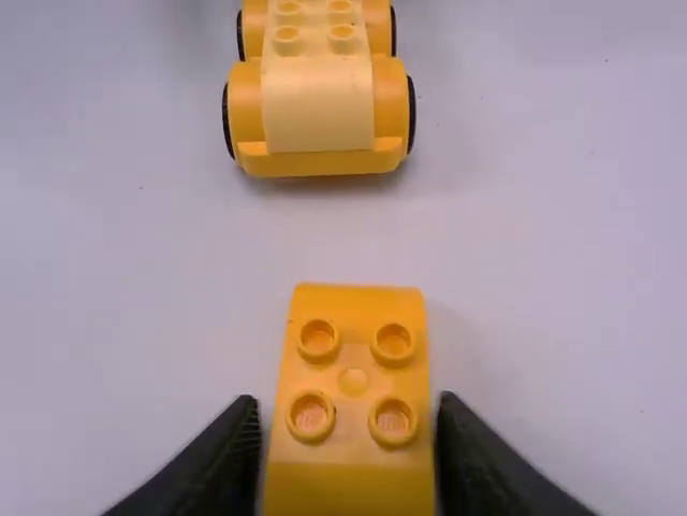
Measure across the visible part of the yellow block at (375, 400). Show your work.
Actual span ≈ 3.2 cm
Edge pixels: (276, 400), (430, 400)
Span in the image = 430 − 276 = 154 px
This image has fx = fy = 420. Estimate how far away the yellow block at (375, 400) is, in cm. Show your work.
Depth = focal length × actual span ÷ span in the image = 420 × 3.2 ÷ 154 = 8.7 cm
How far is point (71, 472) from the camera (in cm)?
9.8
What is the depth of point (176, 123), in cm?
16.8
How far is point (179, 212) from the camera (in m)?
0.142
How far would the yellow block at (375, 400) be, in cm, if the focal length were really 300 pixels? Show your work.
Depth = focal length × actual span ÷ span in the image = 300 × 3.2 ÷ 154 = 6.2 cm
